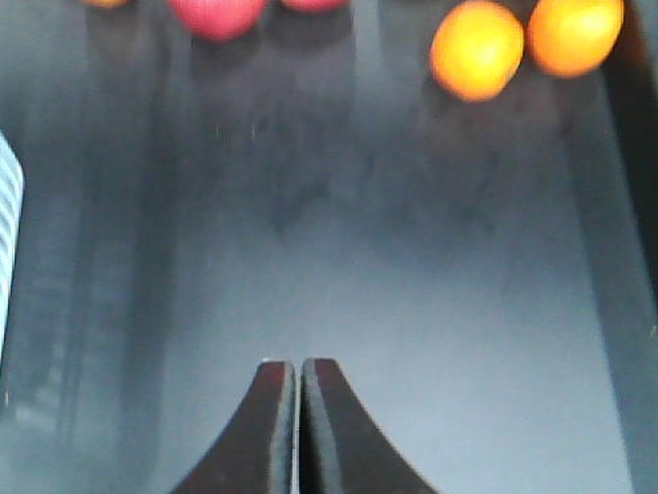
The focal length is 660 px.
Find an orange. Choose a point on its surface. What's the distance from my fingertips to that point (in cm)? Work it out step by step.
Where the fingertips would meet: at (295, 409), depth ≈ 12.0 cm
Orange: at (578, 15), depth ≈ 53.7 cm
Ahead = object depth − fingertip depth = 53.7 − 12.0 = 41.7 cm
Right of the fingertips ≈ 22.9 cm
Down from the fingertips ≈ -21.5 cm
Distance = √(ahead² + right² + down²) = √(41.7² + 22.9² + (-21.5)²) = 52.2 cm
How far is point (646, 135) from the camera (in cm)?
52.7
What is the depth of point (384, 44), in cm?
61.1
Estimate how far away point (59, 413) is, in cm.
48.1
